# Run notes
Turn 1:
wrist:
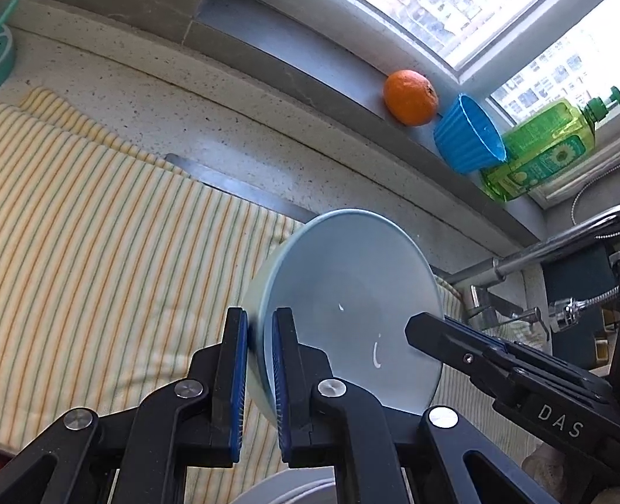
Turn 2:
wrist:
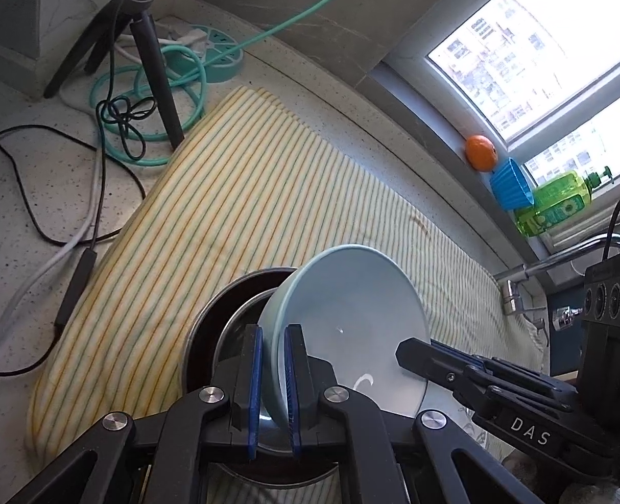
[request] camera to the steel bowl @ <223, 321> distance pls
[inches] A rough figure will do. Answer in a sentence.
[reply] I'd estimate 7 inches.
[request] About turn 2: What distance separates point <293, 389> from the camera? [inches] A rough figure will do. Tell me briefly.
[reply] Roughly 3 inches.
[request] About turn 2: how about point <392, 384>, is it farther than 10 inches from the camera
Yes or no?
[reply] no
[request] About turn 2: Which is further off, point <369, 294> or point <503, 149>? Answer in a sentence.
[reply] Point <503, 149> is further away.
